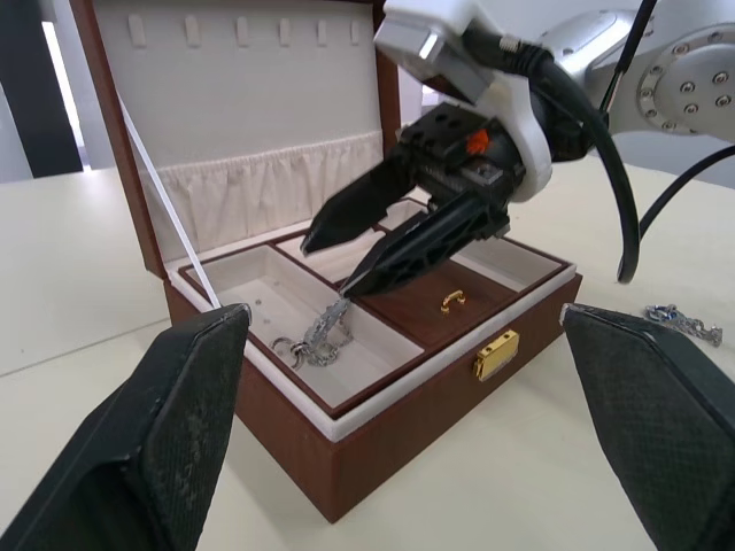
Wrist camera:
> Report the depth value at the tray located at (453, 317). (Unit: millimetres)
252 millimetres
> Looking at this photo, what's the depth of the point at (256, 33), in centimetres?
31.1 centimetres
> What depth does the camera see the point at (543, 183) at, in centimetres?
21.1 centimetres
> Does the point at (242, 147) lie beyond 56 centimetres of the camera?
no
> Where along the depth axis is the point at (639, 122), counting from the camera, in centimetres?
23.3 centimetres
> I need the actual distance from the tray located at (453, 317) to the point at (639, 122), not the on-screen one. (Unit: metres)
0.140 metres
